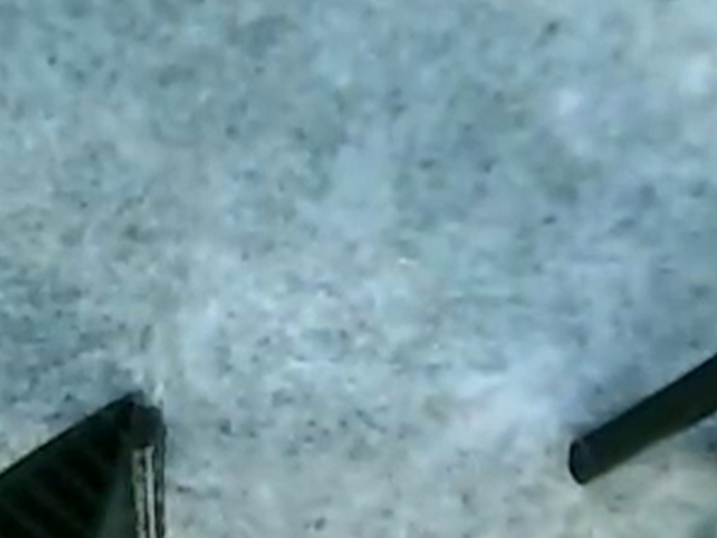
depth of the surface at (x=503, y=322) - 4.4 inches
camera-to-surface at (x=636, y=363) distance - 4.5 inches
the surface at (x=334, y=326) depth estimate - 4.3 inches
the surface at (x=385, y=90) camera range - 3.8 inches
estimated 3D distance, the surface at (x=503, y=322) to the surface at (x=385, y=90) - 1.1 inches
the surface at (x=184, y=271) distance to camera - 4.1 inches
